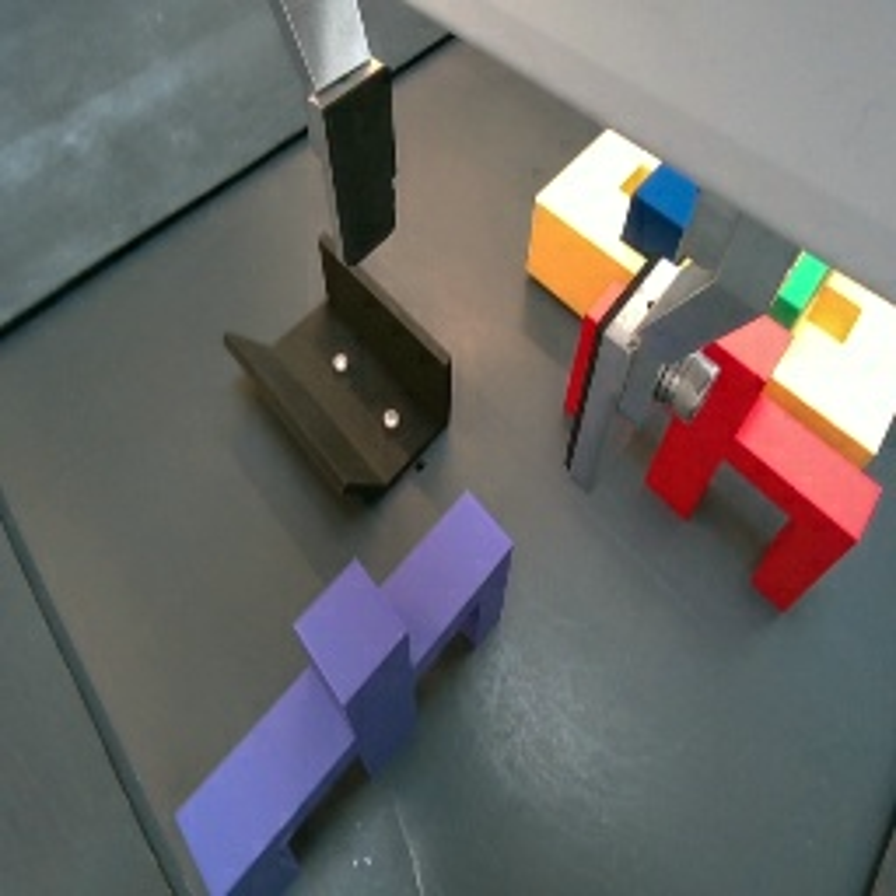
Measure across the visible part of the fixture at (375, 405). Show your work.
Real size ≈ 12.1 cm
Edges: (296, 326), (422, 452)
Apparent size = √((422 − 296)² + (452 − 326)²) = 178 px
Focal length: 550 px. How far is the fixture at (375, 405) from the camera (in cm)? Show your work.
Depth = focal length × real size / apparent size = 550 × 12.1 / 178 = 37.4 cm
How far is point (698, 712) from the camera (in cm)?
28.4
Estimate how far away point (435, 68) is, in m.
0.55
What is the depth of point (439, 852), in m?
0.26
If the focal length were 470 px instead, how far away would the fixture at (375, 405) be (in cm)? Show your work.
Depth = focal length × real size / apparent size = 470 × 12.1 / 178 = 31.9 cm
